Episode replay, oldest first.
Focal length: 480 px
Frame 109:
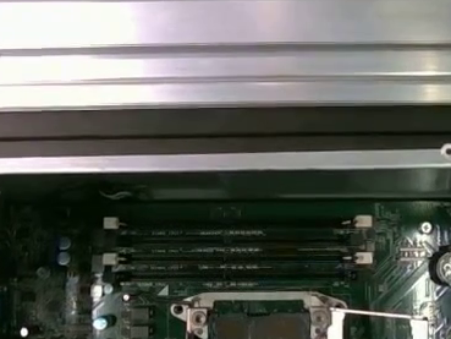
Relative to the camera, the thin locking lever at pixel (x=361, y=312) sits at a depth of 269 millimetres.
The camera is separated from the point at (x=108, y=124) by 146 millimetres.
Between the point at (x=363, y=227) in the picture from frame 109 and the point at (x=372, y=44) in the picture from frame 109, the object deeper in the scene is the point at (x=372, y=44) in the picture from frame 109.
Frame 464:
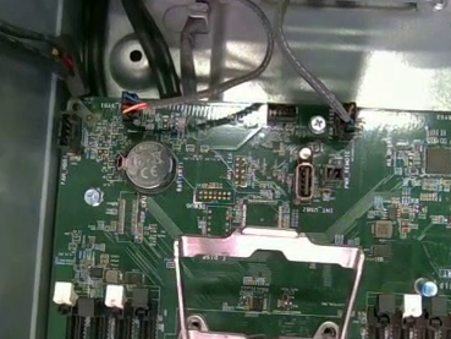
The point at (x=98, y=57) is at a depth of 239 millimetres.
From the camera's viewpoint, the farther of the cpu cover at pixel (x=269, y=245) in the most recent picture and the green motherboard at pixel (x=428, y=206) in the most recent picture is the green motherboard.
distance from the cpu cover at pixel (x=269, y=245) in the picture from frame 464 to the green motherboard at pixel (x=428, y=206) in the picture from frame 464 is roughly 86 millimetres
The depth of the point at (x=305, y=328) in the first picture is 268 millimetres.
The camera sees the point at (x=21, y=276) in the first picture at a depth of 292 millimetres.
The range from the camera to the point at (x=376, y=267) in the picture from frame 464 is 196 millimetres.
